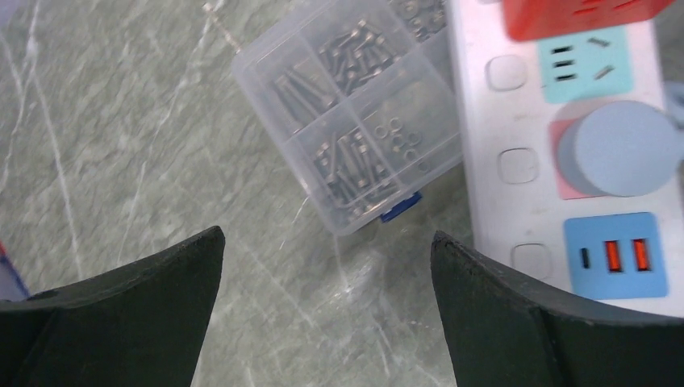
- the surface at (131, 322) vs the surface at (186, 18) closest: The surface at (131, 322).
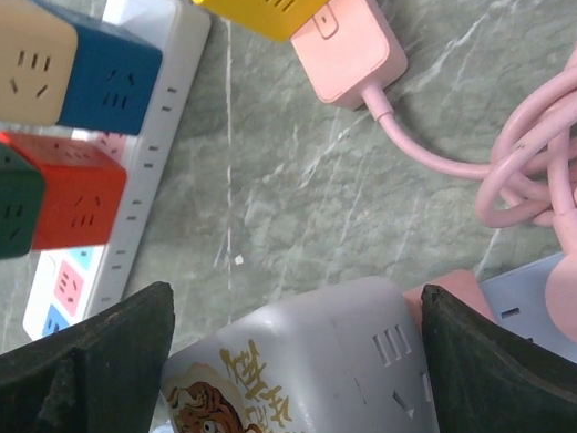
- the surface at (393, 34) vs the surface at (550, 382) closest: The surface at (550, 382).
